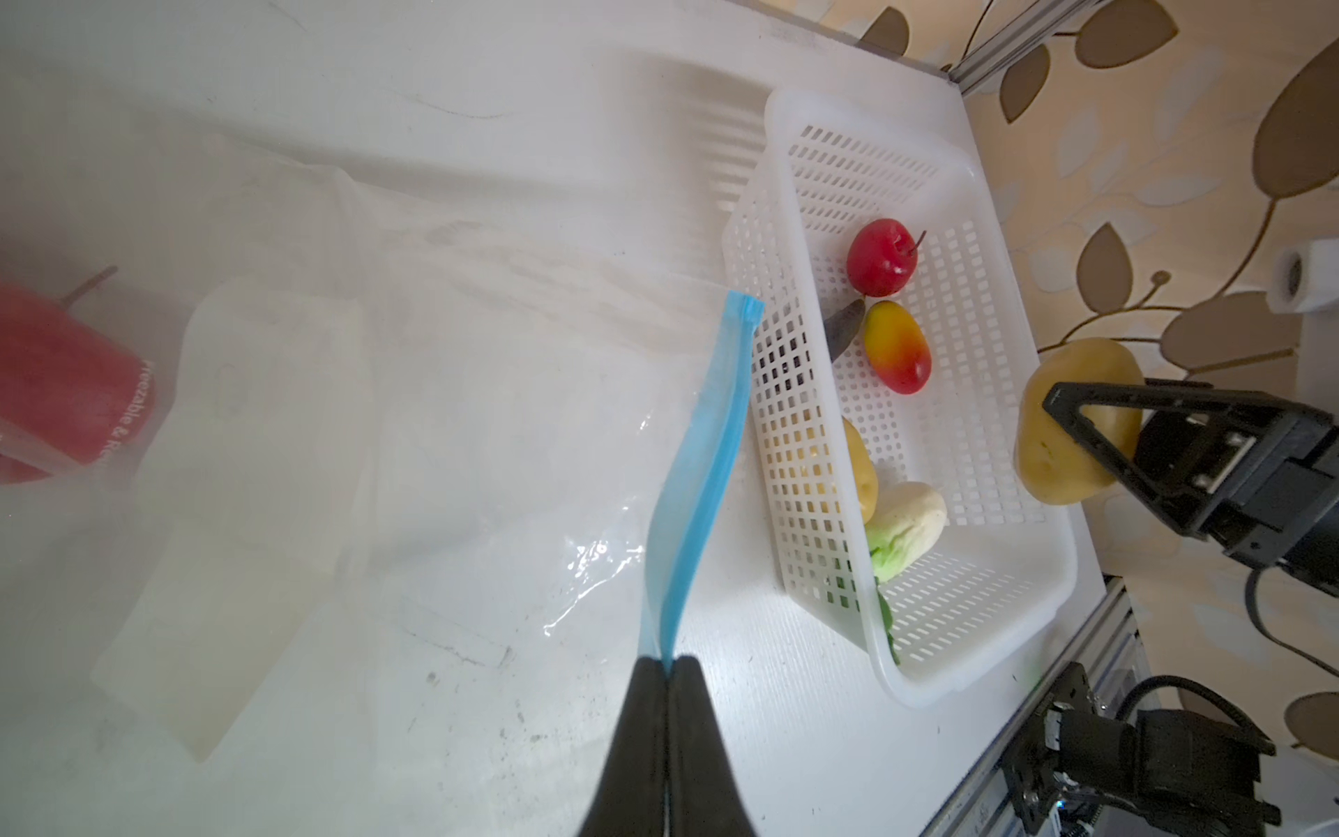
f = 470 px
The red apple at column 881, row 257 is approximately 6 cm in width.
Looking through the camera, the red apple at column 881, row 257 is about 40 cm away.
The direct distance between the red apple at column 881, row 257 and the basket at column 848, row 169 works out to 8 cm.
